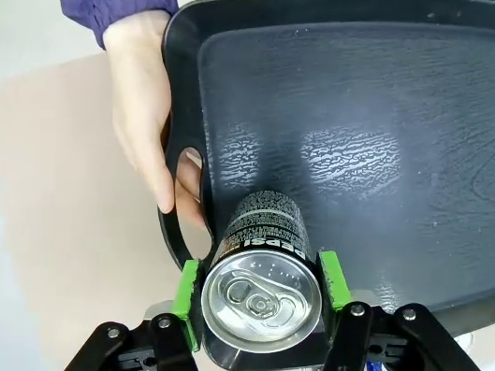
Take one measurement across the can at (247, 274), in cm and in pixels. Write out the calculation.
True span: about 4.5 cm
Edges: (205, 281), (313, 264)
Apparent span = sqrt((313 - 205)^2 + (281 - 264)^2) = 109 px
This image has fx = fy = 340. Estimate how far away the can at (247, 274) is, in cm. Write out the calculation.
Depth = focal length * true span / apparent span = 340 * 4.5 / 109 = 14.0 cm
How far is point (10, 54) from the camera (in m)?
1.223
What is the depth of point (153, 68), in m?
0.209
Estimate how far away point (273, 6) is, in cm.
21.6
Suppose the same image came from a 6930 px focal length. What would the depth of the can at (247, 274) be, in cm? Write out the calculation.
Depth = focal length * true span / apparent span = 6930 * 4.5 / 109 = 286.1 cm
